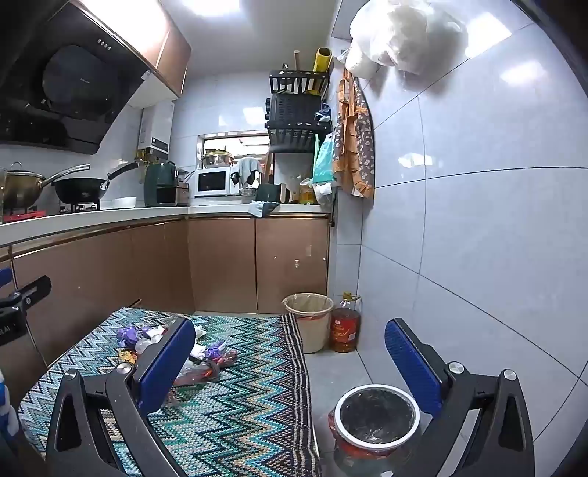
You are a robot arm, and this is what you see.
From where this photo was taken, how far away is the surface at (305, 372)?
0.413 m
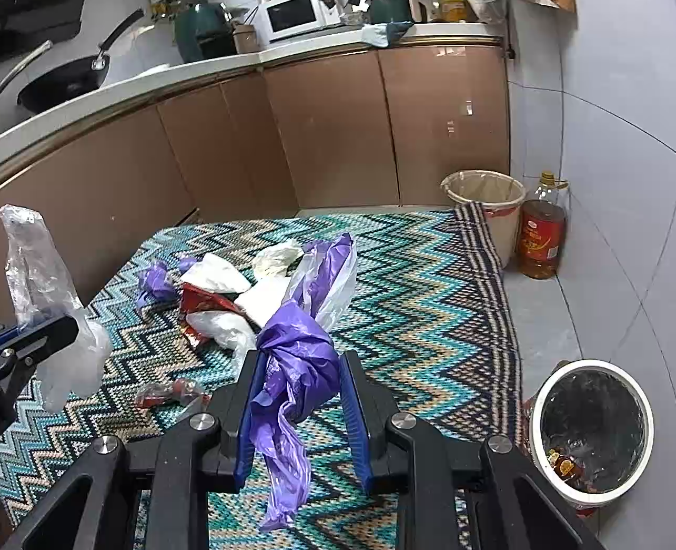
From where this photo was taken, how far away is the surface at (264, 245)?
0.460 m
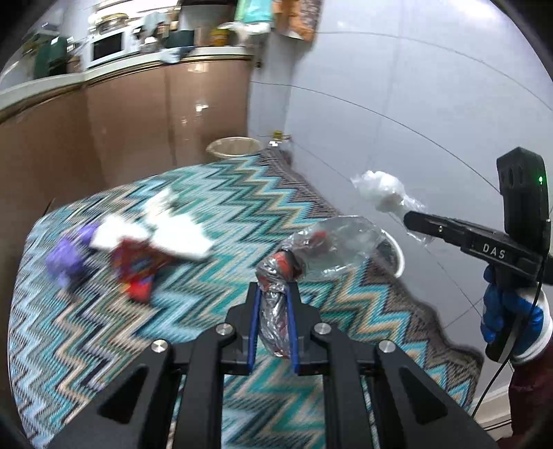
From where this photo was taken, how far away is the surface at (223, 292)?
0.225 m
